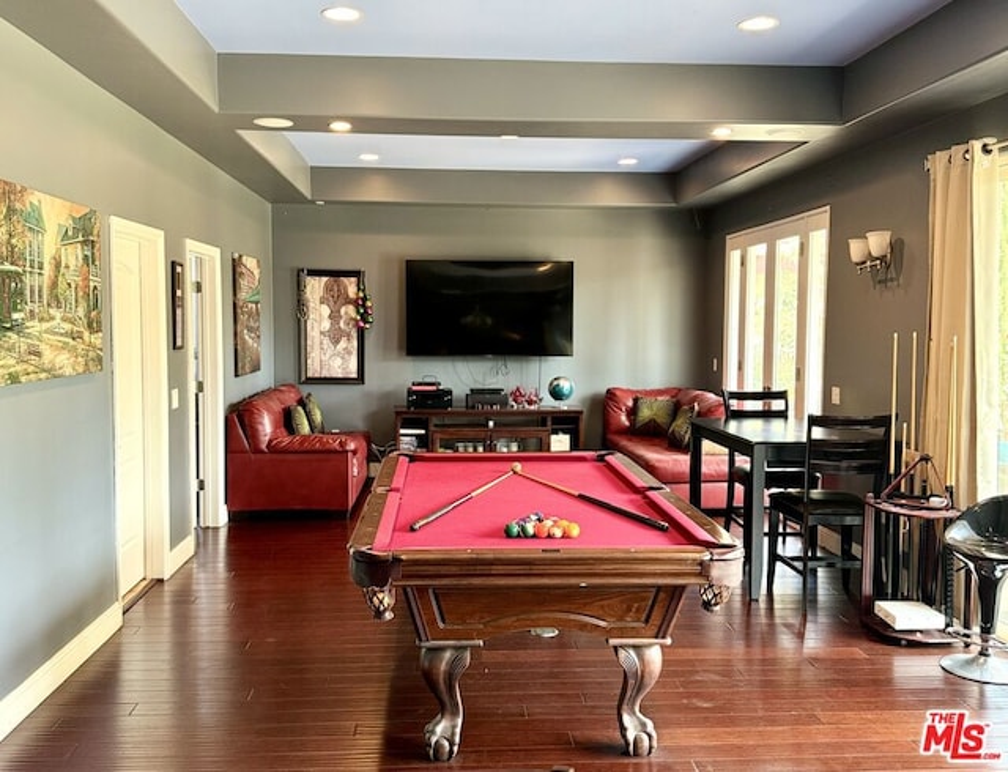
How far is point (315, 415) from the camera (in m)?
7.496
